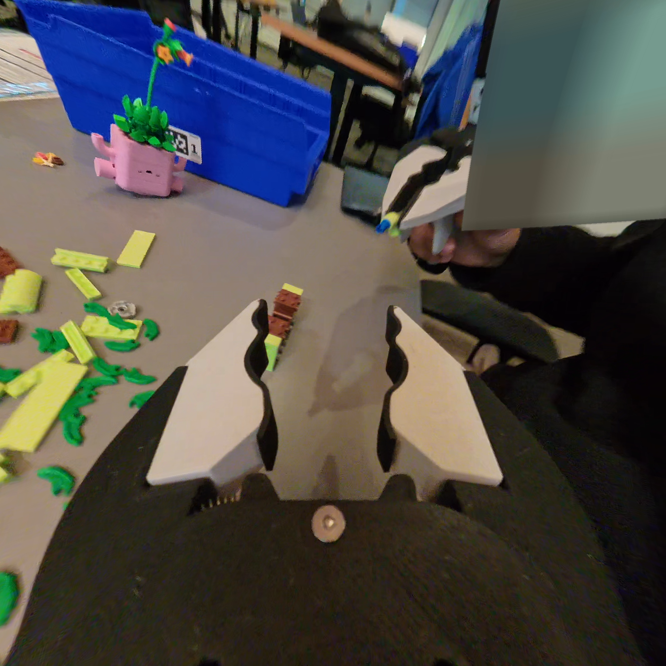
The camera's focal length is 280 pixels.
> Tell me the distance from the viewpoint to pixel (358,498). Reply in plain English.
Pixel (358,498) sits about 17.1 cm away.
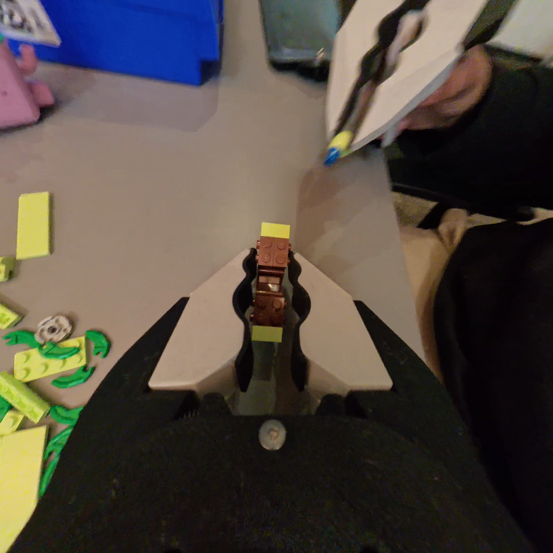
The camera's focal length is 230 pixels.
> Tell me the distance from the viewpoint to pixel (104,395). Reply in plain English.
Pixel (104,395) sits about 6.1 cm away.
